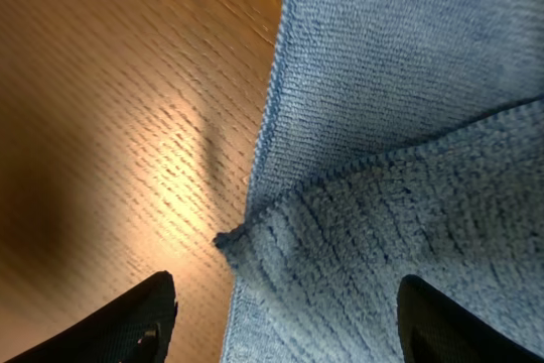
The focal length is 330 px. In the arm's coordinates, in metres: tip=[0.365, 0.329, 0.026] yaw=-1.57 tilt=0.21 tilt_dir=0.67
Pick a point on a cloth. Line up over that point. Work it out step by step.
Cloth: at (395, 71)
Spot straight below the gripper: (292, 261)
Gap right in the picture ≈ 0.030 m
Gap up in the picture ≈ 0.064 m
Picture right, in the arm's axes = (cos(yaw), sin(yaw)) = (cos(-1.57), sin(-1.57)) = (0.001, -1.000)
Picture up, in the arm's axes = (-sin(yaw), cos(yaw)) = (1.000, 0.001)
Move = gap right · picture right + gap up · picture up = 0.030 · (0.001, -1.000) + 0.064 · (1.000, 0.001) = (0.064, -0.030) m
New position = tip + move = (0.365, 0.329) + (0.064, -0.030) = (0.429, 0.299) m
Length of the move = √(0.064² + (-0.030)²) = 0.071 m
Already lined up (within 0.02 m)? 0.071 ≥ 0.02, so no
